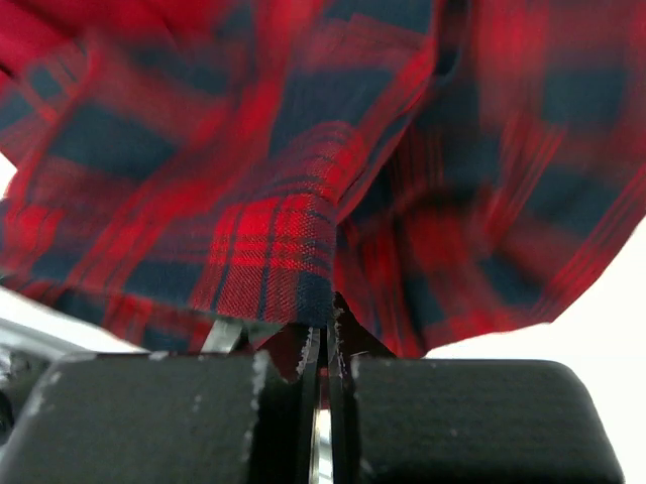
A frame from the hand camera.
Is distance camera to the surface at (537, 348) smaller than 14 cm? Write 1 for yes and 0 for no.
0
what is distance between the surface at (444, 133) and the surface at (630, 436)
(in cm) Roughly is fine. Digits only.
24
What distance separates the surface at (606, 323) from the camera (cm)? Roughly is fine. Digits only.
25
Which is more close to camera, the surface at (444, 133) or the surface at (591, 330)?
surface at (444, 133)
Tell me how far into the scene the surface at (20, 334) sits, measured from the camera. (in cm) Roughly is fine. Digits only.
50
